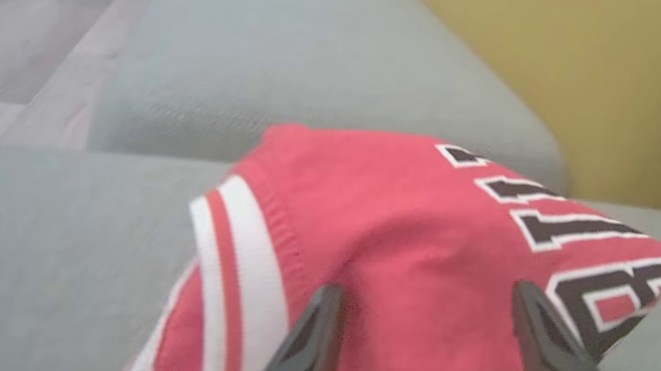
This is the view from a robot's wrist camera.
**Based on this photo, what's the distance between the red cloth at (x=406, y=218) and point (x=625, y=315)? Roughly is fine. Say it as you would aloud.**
Six centimetres

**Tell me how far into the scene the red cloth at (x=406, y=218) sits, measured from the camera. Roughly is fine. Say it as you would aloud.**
Ten centimetres

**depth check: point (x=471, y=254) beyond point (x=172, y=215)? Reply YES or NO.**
NO

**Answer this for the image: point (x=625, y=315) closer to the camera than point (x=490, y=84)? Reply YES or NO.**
YES

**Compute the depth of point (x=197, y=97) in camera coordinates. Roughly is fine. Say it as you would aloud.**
Forty-eight centimetres

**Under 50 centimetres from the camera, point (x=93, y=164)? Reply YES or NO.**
YES

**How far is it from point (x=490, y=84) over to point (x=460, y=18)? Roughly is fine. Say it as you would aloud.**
Forty-four centimetres

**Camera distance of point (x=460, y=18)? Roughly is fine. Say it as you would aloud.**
One hundred five centimetres

